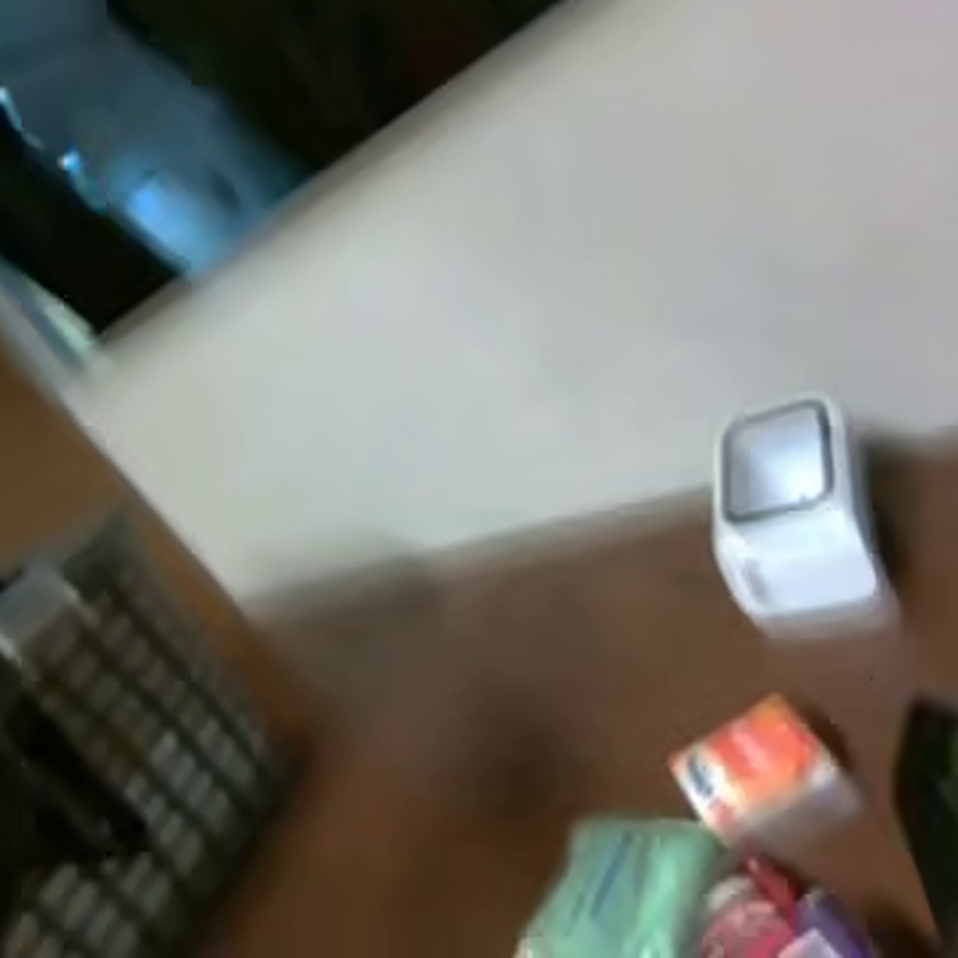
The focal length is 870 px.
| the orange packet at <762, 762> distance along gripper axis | 26.3 centimetres. |
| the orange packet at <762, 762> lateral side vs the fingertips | Right. |
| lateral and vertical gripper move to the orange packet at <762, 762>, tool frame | Right: 16.0 centimetres / down: 23.9 centimetres. |
